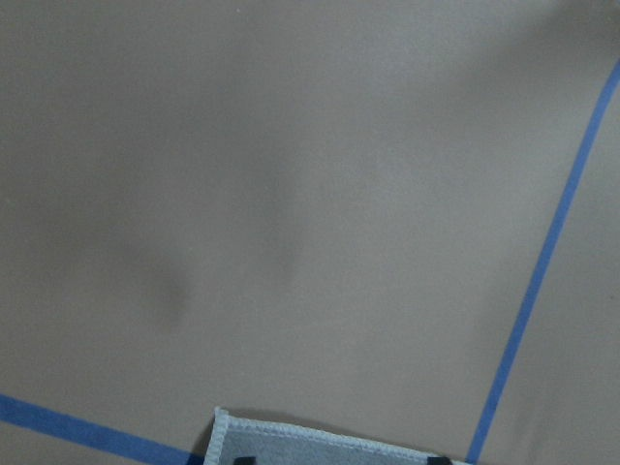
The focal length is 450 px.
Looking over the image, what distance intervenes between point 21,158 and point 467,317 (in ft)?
0.852

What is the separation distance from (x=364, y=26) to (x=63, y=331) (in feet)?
0.733

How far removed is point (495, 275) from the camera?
29.7 centimetres

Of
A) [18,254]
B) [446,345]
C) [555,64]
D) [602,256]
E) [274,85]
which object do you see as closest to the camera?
[18,254]

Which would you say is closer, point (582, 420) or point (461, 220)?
point (461, 220)

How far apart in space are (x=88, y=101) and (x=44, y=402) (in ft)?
0.450

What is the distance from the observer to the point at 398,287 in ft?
0.882

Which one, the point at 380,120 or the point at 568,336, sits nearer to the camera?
the point at 380,120

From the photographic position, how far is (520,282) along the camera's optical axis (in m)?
0.305

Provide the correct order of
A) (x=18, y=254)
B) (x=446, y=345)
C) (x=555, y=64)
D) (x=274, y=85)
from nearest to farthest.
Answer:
(x=18, y=254), (x=274, y=85), (x=446, y=345), (x=555, y=64)

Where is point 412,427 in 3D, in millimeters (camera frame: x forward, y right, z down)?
(274, 62, 118)

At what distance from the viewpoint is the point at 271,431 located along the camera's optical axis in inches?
9.45

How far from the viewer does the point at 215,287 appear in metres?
0.228

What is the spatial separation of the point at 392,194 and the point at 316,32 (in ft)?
0.328

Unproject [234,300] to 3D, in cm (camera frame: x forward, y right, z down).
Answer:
(23.2, -3.9, 3.4)

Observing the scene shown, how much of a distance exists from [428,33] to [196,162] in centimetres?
16.3

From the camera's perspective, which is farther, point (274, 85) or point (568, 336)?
point (568, 336)

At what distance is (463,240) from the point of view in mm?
286

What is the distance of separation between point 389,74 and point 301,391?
0.189 m

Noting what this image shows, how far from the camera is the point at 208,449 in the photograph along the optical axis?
0.747 ft

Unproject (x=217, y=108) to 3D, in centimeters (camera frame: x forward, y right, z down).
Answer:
(22.7, -4.7, -6.3)

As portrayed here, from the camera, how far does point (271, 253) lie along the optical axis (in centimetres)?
23.9

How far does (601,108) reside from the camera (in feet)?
1.086
